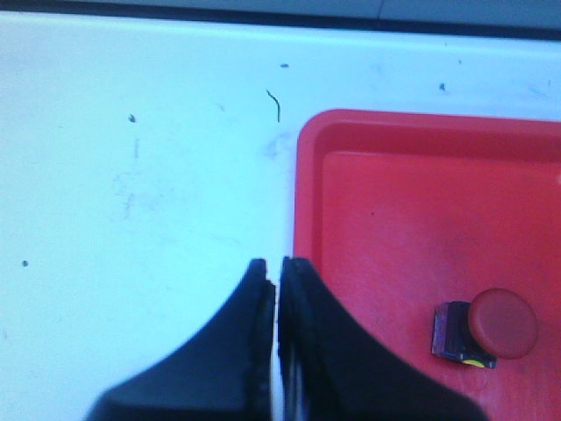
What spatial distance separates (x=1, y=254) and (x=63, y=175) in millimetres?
74

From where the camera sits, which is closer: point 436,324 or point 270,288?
point 270,288

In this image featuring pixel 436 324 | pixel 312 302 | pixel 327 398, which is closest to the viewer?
pixel 327 398

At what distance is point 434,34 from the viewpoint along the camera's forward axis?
43.5 centimetres

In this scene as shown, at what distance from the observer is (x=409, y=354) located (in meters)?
0.306

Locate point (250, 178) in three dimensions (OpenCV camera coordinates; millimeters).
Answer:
(-26, -11, 359)

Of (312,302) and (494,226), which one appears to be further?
(494,226)

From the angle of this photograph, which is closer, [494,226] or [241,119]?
[494,226]

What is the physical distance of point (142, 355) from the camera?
0.302 m

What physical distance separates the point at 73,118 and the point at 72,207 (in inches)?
3.29

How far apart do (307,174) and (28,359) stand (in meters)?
0.234

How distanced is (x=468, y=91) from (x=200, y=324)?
1.037ft

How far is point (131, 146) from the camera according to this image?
1.206 ft

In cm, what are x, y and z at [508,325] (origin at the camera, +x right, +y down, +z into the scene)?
(12.5, 7.4, 23.9)

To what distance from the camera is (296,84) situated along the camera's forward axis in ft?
1.316

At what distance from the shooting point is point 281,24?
432 mm

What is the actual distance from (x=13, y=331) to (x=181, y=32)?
0.292 m

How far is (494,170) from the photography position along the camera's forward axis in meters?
0.368

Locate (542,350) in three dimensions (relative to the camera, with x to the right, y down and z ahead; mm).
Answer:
(185, 113, 307)

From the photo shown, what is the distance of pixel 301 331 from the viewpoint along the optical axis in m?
0.091

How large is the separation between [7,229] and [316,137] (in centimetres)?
25.1

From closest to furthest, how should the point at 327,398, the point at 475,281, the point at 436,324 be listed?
the point at 327,398 < the point at 436,324 < the point at 475,281

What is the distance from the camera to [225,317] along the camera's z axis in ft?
0.289
